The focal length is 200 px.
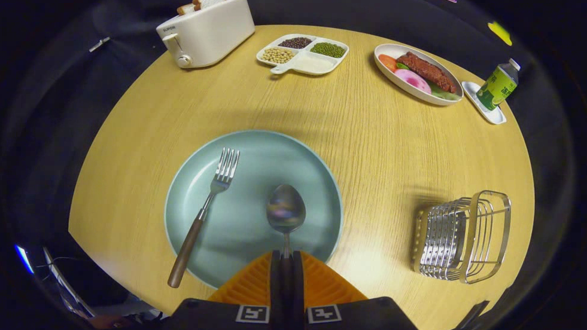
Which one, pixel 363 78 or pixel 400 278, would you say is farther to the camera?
pixel 363 78

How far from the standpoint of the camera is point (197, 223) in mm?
197

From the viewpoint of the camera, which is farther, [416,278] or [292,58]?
[292,58]

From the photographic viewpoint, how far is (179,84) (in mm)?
339

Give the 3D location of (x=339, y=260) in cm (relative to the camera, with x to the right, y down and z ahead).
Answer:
(5.2, 12.1, 18.9)

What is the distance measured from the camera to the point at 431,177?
0.738ft

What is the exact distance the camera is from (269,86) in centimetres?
30.7

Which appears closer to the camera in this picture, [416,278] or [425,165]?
[416,278]

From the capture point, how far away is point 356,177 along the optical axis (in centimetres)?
23.1

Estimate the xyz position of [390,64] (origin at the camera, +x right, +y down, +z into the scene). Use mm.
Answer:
(197, -240, 315)

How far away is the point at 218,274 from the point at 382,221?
20.5cm

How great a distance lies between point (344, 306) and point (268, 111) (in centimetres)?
28.1

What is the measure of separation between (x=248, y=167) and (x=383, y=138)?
0.189 m

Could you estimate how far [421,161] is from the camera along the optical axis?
236mm

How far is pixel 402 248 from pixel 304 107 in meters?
0.257

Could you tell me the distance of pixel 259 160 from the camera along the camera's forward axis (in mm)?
240

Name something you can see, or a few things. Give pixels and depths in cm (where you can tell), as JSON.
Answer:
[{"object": "pale green plate", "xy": [251, 159], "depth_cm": 24.1}, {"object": "wire cutlery holder", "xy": [464, 236]}, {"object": "fork", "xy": [205, 211], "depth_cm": 21.0}, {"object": "white toaster", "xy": [206, 30]}, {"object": "small bottle", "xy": [496, 85]}, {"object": "table", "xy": [373, 134], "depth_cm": 25.7}]

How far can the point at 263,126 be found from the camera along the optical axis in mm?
272
